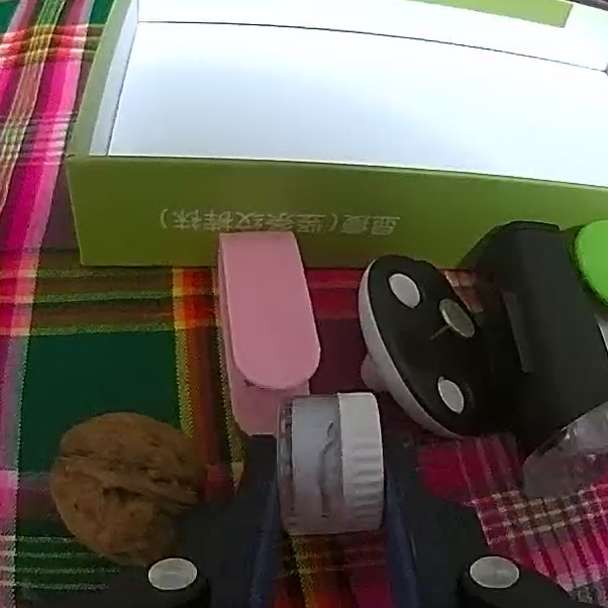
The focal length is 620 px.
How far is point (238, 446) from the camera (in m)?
0.132
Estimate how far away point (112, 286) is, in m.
0.153
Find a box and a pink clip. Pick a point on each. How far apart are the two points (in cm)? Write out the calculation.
Box: at (371, 111), depth ≈ 22.2 cm
Pink clip: at (265, 303), depth ≈ 12.9 cm
Difference across the image ≈ 7.5 cm
Depth difference = 22.2 − 12.9 = 9.3 cm
Straight-line distance = √(difference across the image² + depth difference²) = √(7.5² + 9.3²) = 11.9 cm
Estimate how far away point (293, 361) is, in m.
0.121
